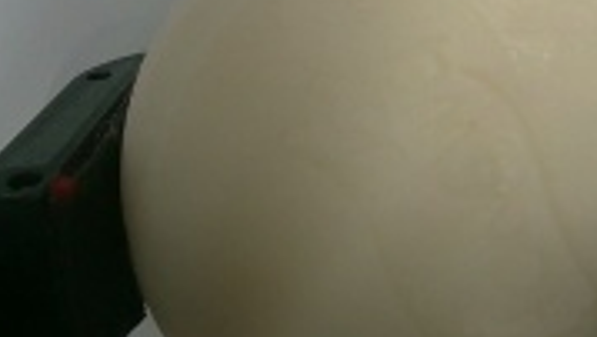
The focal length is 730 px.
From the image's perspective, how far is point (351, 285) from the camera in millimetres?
72

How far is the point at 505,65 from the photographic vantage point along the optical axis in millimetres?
66

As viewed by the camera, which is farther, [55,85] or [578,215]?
[55,85]

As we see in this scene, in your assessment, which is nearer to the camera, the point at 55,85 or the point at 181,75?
the point at 181,75

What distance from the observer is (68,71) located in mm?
162

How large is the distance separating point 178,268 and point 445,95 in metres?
0.033

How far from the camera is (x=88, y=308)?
0.078 m

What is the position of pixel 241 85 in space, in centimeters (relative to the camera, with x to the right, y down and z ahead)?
(-0.5, -0.8, 7.1)

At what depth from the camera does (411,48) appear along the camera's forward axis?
0.066 m

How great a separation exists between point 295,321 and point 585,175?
32 millimetres

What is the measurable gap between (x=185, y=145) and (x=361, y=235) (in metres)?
0.020

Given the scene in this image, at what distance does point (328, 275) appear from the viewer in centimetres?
7.2

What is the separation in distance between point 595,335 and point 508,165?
1.9cm

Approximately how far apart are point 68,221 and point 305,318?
0.083ft

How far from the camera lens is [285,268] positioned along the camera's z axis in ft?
0.239

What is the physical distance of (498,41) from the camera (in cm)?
6.6

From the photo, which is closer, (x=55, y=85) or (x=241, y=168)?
(x=241, y=168)

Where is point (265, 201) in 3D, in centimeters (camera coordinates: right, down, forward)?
(-0.3, 0.3, 7.2)

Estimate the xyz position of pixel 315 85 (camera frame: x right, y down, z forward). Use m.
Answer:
(0.002, -0.008, 0.068)

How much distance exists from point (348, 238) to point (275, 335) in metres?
0.013

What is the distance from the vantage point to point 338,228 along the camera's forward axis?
0.070m
